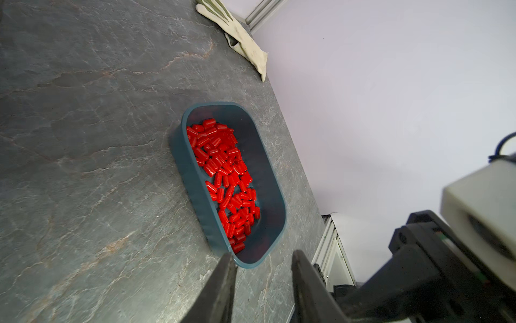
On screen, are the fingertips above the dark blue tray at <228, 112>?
no
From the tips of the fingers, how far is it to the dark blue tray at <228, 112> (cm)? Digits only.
28.8
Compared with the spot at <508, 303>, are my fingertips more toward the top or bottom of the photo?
top
